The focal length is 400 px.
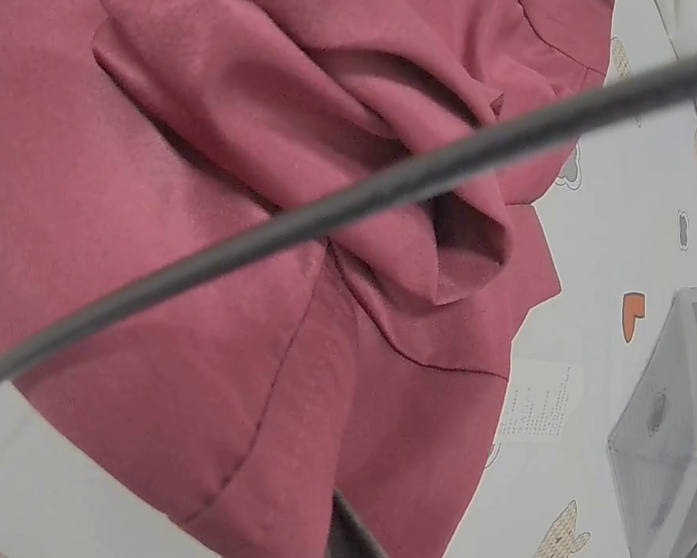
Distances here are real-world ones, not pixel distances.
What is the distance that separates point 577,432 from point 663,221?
24.0cm

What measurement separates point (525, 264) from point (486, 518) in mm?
143

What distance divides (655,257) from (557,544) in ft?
0.859

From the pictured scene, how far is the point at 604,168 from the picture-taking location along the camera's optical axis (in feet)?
0.915

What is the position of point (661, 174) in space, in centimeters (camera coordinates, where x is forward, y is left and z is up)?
(34.9, -31.9, 10.4)

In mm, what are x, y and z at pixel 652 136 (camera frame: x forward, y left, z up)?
(342, -307, 141)

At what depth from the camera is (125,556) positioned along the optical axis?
11.6cm

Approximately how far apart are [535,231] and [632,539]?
15.21 inches

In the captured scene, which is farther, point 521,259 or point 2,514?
point 521,259

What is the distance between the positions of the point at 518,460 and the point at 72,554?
0.230 metres

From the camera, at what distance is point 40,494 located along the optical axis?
103 mm

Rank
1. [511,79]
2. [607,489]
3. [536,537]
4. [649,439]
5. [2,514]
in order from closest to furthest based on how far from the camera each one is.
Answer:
[2,514]
[511,79]
[536,537]
[607,489]
[649,439]

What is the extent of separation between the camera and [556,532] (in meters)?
0.249

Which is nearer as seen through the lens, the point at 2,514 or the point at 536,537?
the point at 2,514

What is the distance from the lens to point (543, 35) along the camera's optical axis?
0.224 meters

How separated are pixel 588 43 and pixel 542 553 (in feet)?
1.155

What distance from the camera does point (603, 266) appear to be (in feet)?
0.890

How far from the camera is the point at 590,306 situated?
0.858ft

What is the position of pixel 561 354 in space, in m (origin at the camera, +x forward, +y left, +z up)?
(0.242, -0.137, -0.048)

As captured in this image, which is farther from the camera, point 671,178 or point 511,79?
point 671,178

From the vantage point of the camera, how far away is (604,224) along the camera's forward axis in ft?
0.901

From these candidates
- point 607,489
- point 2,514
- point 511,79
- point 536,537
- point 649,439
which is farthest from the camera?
point 649,439

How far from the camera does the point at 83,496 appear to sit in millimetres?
110
